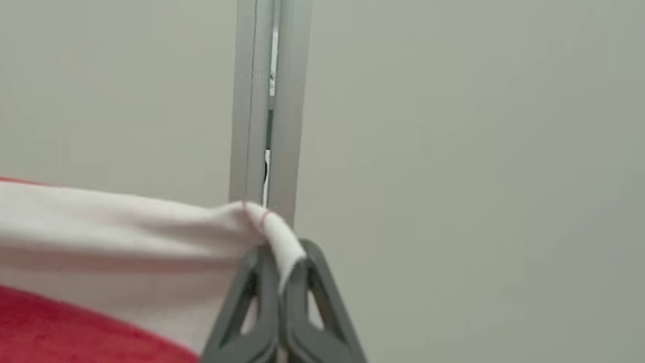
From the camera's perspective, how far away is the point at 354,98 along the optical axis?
0.586 meters

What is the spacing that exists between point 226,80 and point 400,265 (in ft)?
0.883

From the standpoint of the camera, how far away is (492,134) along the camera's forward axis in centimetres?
57.5

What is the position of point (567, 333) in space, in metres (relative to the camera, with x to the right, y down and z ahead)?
(0.249, 0.155, 0.580)

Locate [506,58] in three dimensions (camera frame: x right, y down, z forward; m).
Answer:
(0.179, -0.121, 0.567)

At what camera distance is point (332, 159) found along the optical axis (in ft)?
1.949

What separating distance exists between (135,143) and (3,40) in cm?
18.7

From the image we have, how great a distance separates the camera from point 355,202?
59.5 cm

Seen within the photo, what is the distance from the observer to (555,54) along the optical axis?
562 millimetres

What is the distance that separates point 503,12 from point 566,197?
192 mm

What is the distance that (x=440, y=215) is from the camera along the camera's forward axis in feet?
1.925

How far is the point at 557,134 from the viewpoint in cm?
56.8

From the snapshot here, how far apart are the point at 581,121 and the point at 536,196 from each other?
8.3cm

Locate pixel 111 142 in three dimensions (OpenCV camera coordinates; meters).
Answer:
(-0.233, -0.043, 0.599)

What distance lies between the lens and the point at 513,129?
572 millimetres

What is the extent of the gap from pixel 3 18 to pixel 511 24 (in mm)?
534

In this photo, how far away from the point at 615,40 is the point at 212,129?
1.325 feet

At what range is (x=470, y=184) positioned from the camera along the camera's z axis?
22.87 inches
